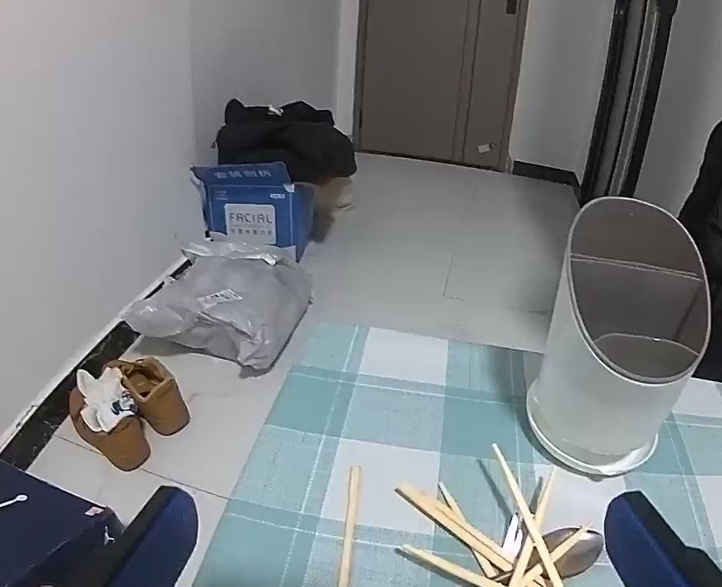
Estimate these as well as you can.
Operator: Report the depth difference of the point at (339,285) with respect to the point at (166,532).
Robot: approximately 131.2 cm
Operator: distance from camera to the point at (399,377)?
Robot: approximately 41.1 cm
Operator: Checking: how far is the point at (562,150) from my camera right now?
Robot: approximately 237.8 cm
Operator: depth of the point at (412,532)
Robot: approximately 28.3 cm
Operator: Answer this for the image: the point at (518,516) closer to the camera than the point at (606,69)? (Y/N)
Robot: Y
Operator: The point at (399,377) and the point at (562,150): distance?
Robot: approximately 238.6 cm
